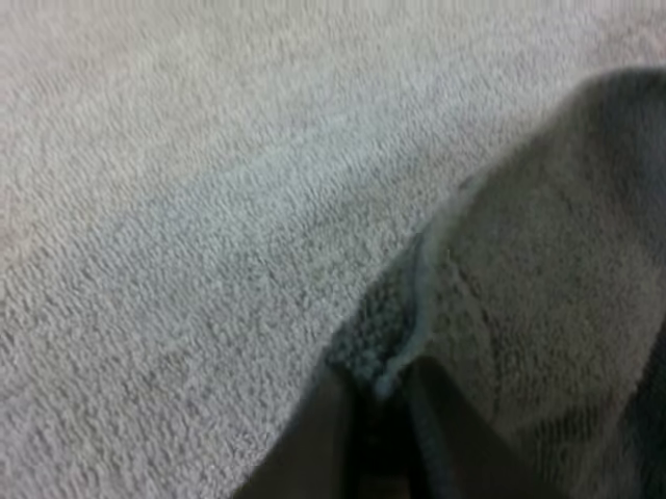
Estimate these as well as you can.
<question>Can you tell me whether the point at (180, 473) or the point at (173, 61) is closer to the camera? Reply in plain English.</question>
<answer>In this photo, of the point at (180, 473) and the point at (173, 61), the one closer to the camera is the point at (180, 473).</answer>
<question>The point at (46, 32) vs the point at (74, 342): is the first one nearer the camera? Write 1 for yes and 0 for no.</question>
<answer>0</answer>
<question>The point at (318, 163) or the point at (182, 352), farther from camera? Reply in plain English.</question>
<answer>Ranking the point at (318, 163) and the point at (182, 352) by depth, the farther comes out as the point at (318, 163).</answer>
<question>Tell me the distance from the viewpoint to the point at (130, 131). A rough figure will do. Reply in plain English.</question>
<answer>Looking through the camera, the point at (130, 131) is about 0.20 meters away.</answer>
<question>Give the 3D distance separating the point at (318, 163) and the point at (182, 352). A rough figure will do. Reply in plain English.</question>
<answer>As the crow flies, the point at (318, 163) to the point at (182, 352) is 0.07 meters.</answer>
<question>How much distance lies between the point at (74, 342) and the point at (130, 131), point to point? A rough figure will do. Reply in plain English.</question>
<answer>The real-world distance between the point at (74, 342) and the point at (130, 131) is approximately 0.07 meters.</answer>
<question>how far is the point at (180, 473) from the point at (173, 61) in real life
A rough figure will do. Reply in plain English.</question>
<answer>As the crow flies, the point at (173, 61) to the point at (180, 473) is 0.13 meters.</answer>
